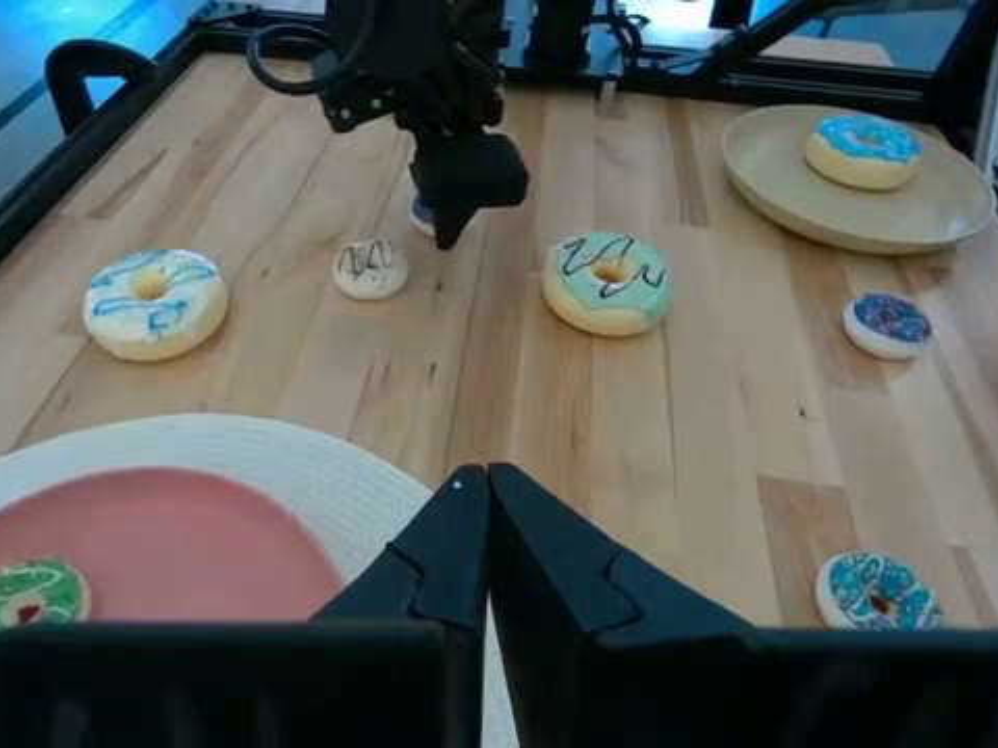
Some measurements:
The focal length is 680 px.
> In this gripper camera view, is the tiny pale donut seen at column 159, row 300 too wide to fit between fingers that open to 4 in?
No
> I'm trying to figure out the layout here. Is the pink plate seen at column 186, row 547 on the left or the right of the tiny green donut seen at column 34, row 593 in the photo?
right
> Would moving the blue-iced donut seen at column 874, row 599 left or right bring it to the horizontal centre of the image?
left
